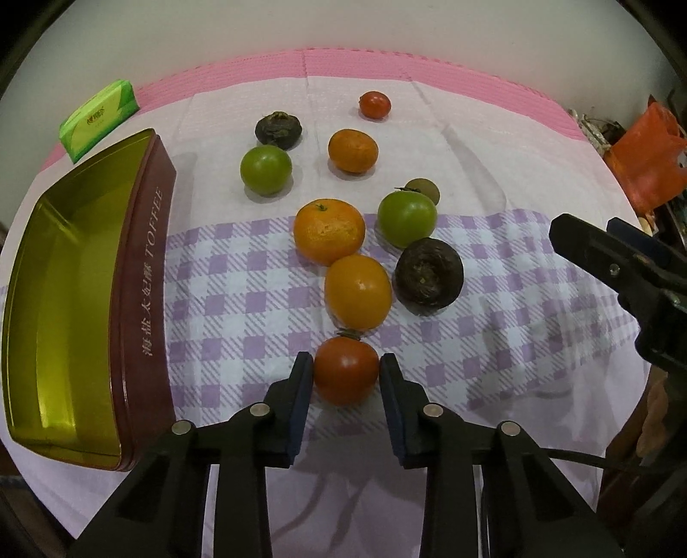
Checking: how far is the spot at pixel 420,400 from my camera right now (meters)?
around 0.085 meters

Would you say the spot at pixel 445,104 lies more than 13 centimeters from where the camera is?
yes

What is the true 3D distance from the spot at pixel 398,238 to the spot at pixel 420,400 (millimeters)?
around 97 millimeters

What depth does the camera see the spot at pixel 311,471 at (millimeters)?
around 114 millimeters

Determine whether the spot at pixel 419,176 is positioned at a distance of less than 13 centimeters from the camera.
no

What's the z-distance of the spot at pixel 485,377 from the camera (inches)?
around 5.5 inches

